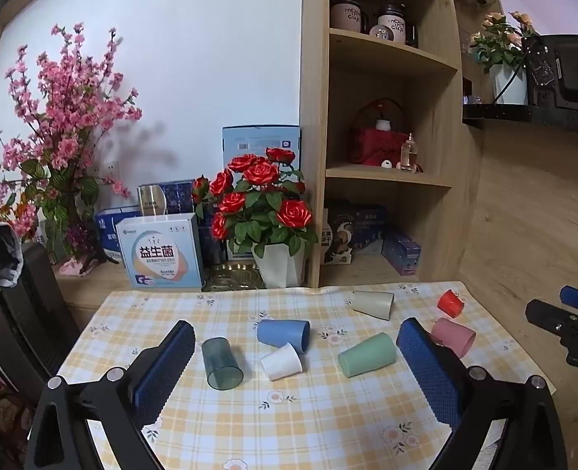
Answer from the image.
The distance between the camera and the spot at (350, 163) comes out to 79.9 centimetres.
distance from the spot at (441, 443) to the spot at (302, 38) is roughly 120.4 centimetres
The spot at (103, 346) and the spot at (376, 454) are 64.2 centimetres apart.
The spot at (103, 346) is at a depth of 46.0 centimetres.
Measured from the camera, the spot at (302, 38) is 73.2 centimetres away.
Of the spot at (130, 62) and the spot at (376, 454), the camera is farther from the spot at (130, 62).
